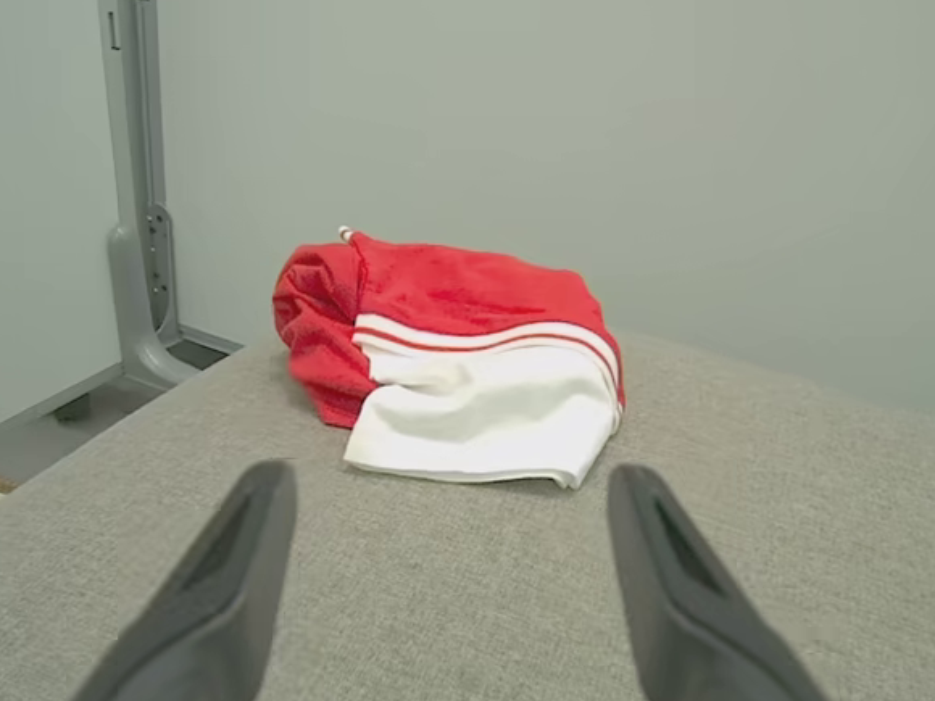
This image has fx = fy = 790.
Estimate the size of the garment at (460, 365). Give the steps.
True span ≈ 16.9 cm
Opposite edges: (279, 335), (623, 393)
Apparent span = √((623 - 279)² + (393 - 335)²) = 349 px
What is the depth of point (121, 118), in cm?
84.2
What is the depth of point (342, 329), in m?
0.381
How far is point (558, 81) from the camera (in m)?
0.745
